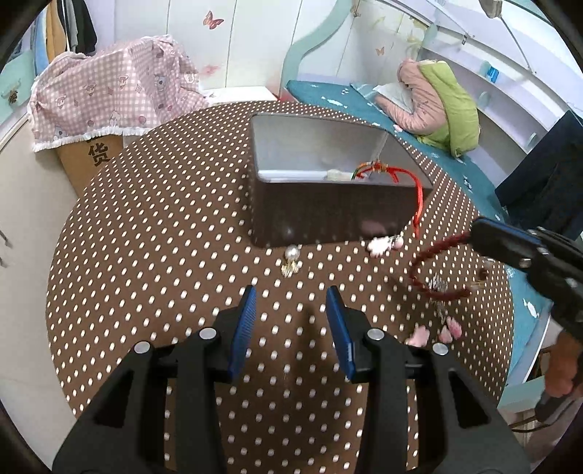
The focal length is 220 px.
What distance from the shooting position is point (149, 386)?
48mm

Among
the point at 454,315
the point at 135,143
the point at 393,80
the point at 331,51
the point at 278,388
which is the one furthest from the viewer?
the point at 393,80

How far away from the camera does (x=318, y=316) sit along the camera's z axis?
147 millimetres

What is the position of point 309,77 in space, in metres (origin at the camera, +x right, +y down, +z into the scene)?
(0.135, -1.115, 1.289)

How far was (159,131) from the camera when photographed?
25.5 centimetres

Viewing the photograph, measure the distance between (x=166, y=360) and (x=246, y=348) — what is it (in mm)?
35

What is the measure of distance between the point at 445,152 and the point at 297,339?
1.493m

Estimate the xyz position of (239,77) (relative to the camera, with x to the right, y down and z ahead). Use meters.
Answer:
(-0.335, -1.033, 1.168)

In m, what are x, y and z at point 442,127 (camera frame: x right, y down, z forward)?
(0.862, -0.615, 0.945)

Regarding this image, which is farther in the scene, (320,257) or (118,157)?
(118,157)

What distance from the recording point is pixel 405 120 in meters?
1.070

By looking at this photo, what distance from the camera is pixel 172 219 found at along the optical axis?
0.571 feet

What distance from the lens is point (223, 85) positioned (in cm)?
117.5

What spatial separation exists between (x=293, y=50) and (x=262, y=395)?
162.6 cm

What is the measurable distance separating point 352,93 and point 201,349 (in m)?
1.707

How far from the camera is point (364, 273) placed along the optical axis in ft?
0.571

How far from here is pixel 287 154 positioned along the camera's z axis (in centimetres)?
21.0

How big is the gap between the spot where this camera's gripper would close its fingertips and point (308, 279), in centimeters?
3.6

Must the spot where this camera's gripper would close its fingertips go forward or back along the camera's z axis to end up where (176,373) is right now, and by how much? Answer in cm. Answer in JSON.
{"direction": "back", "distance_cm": 6.9}

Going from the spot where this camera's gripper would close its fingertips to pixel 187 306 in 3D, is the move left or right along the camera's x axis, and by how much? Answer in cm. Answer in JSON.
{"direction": "left", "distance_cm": 7.0}

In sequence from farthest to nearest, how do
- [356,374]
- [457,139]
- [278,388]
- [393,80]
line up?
1. [393,80]
2. [457,139]
3. [278,388]
4. [356,374]

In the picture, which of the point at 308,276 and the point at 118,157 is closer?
the point at 308,276

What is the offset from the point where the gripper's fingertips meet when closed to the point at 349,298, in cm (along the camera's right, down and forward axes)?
(4.4, 1.2, 2.8)

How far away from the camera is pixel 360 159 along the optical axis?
0.229 meters

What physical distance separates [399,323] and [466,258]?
5.61 inches

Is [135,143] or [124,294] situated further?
[135,143]

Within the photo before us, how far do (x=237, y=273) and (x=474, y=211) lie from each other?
36.0cm
